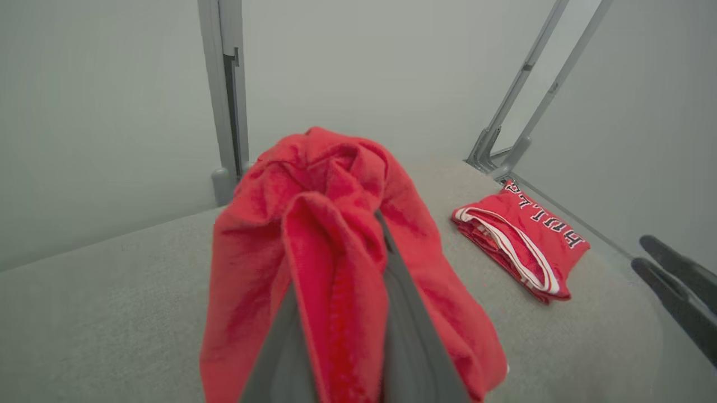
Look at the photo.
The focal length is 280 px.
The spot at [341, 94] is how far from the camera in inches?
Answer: About 27.4 inches.
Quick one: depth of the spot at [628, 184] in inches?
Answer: About 33.2 inches.
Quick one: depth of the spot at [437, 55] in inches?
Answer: About 30.9 inches.
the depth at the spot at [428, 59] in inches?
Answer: About 30.6 inches.
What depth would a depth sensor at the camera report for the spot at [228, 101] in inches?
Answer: About 22.1 inches.
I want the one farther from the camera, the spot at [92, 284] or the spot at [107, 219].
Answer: The spot at [107, 219].
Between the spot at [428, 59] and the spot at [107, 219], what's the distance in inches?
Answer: About 34.3 inches.
